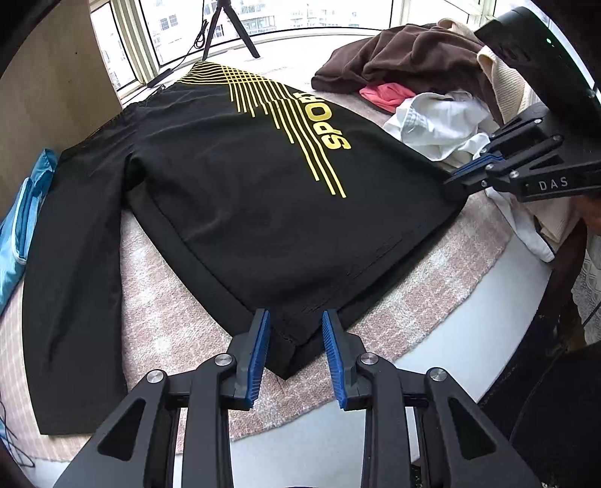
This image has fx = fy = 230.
How far from the camera would you say the black sport shirt at <233, 180> is? Roughly is fine. Write numbers in words.
Twenty-one centimetres
How much farther away does the surface at <331, 154> sit than the surface at <210, 370>? Roughly is fine. Write numbers in words.
Fifteen centimetres
What's the spatial distance between the pinkish blanket at <158, 312> and the black sport shirt at <233, 180>? Roughly is fine. Write numbers in words.
Fourteen centimetres
In this picture, how far from the camera is the pinkish blanket at <158, 312>? Roughly is fine. Write numbers in words.
Seventeen centimetres
Could you estimate how far the surface at <286, 174> is from the camera? Roughly is fine. Write numbers in words.
Twenty-one centimetres
What's the camera depth reading for the surface at <173, 174>? Roughly is fine. Write numbers in words.
Twenty-one centimetres
Looking from the camera, how much further away is the surface at <223, 99> than the surface at <472, 208>? Roughly is fine. Write numbers in words.
Seven centimetres
Is the surface at <239, 118> more distant from the camera than 50 centimetres? (yes/no)
No
